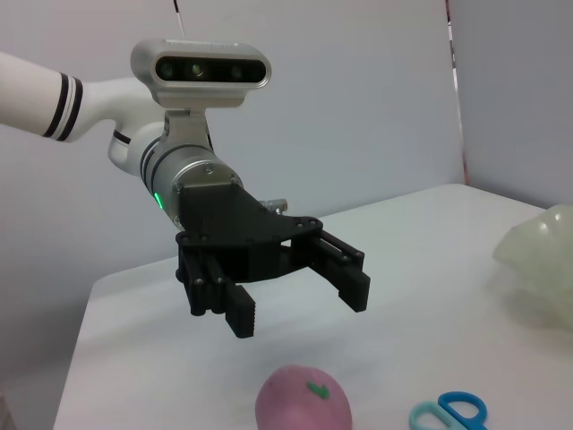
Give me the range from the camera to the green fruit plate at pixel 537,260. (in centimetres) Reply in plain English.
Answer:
The green fruit plate at pixel 537,260 is at a depth of 50.1 centimetres.
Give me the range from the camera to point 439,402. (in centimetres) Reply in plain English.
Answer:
Point 439,402 is at a depth of 37.7 centimetres.
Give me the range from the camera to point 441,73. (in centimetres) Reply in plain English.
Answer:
Point 441,73 is at a depth of 85.7 centimetres.
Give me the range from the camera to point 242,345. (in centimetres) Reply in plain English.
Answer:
Point 242,345 is at a depth of 51.9 centimetres.
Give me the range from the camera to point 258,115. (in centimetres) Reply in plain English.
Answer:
Point 258,115 is at a depth of 81.6 centimetres.
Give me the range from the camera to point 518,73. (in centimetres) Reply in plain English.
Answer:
Point 518,73 is at a depth of 70.5 centimetres.
